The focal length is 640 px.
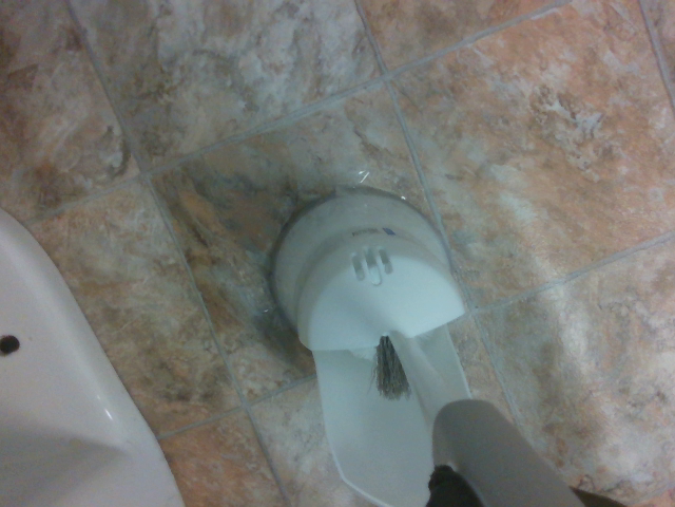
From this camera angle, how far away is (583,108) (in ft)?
1.633

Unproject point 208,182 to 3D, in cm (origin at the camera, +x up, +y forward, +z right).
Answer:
(5.0, 49.8, -10.1)

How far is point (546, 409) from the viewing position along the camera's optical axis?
1.736 ft

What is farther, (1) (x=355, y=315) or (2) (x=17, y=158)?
(2) (x=17, y=158)

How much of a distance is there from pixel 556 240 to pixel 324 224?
19.2cm

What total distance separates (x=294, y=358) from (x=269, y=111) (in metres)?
0.198

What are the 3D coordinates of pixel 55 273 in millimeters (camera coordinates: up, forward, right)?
(-21, 502, -221)

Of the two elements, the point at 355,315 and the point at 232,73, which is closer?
the point at 355,315

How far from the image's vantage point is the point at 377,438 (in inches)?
15.53

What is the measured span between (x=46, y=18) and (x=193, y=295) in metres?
0.233

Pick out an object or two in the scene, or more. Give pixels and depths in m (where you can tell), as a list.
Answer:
- small white brush holder [359, 268]: 0.333 m
- brush handle [484, 453]

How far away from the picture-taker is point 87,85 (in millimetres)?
485

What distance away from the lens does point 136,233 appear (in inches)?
19.78

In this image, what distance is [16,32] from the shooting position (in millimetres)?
477

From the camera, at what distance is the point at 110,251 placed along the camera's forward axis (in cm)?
50.3

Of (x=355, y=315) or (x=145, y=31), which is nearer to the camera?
(x=355, y=315)

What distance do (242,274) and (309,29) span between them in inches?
7.69

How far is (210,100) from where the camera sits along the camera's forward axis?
0.490 metres
